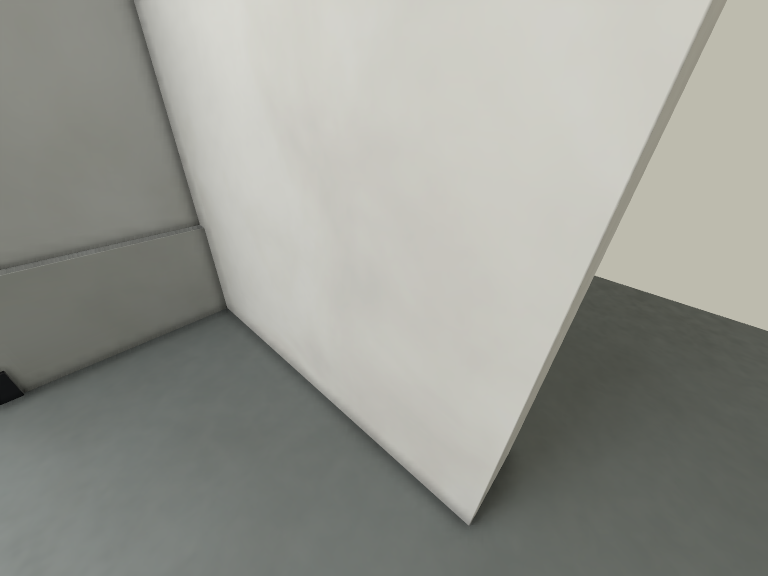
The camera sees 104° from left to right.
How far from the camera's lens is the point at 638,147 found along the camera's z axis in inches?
8.41

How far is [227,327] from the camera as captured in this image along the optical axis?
979 mm

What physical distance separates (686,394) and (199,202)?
145.8cm

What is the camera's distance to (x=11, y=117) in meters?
0.591

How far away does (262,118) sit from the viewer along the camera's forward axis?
50.0cm

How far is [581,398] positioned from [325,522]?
2.282 ft

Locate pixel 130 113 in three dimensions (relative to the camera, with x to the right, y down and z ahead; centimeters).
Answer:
(-60.1, -41.4, 71.4)

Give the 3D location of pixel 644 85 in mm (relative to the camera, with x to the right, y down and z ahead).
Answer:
(174, -135, 200)

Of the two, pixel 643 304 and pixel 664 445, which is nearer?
pixel 664 445

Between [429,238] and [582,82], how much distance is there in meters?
0.193

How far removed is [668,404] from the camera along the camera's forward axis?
0.799 meters

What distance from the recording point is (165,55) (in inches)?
25.54

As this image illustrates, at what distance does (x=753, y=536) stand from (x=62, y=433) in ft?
4.592

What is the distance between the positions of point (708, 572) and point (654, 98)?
775mm

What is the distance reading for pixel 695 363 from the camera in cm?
93.4

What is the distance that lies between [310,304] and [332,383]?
0.684 feet

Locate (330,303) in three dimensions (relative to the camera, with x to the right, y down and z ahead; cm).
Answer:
(-10.3, 3.0, 57.9)

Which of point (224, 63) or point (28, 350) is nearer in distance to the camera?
point (224, 63)

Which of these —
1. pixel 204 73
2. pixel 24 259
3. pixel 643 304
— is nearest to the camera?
pixel 204 73

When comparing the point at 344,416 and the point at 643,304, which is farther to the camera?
the point at 643,304

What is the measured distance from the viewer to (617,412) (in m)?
0.770

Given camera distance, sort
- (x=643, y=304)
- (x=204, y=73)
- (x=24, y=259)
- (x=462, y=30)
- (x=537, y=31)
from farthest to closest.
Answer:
(x=643, y=304)
(x=24, y=259)
(x=204, y=73)
(x=462, y=30)
(x=537, y=31)

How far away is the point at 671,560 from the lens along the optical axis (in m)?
0.521
